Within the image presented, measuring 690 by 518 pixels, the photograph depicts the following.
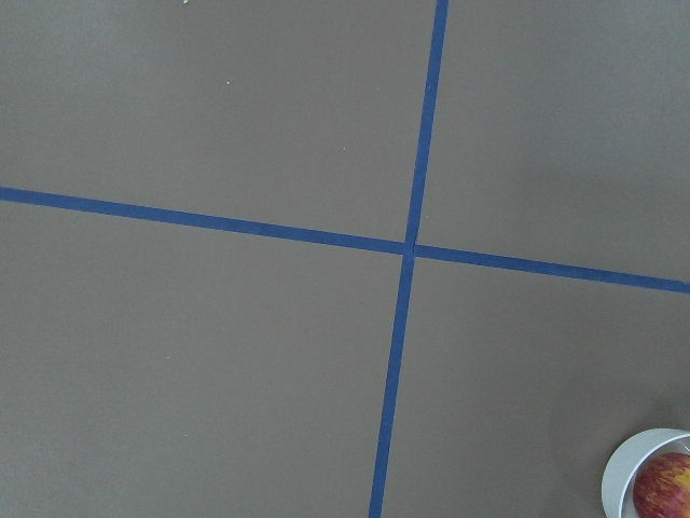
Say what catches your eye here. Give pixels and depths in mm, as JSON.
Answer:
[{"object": "bowl", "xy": [625, 468], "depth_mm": 377}]

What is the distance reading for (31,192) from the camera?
0.389 m

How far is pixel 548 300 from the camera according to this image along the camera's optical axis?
40.9cm

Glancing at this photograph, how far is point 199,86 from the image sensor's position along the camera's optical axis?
1.295 feet

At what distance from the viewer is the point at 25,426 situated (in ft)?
1.278

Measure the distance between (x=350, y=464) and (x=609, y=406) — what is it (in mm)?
219

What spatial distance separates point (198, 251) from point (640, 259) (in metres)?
0.361

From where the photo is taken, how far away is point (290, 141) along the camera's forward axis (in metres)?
0.398

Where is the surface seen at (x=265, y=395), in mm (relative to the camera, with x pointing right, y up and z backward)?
(-63, -107, -399)

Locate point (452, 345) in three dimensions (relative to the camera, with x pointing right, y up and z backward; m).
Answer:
(0.087, -0.069, -0.406)

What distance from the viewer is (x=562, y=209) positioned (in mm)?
409

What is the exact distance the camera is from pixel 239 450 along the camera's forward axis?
39.8cm

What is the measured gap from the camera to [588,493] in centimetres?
41.2

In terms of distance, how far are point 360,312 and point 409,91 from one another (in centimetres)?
18.2

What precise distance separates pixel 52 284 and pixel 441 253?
308 millimetres
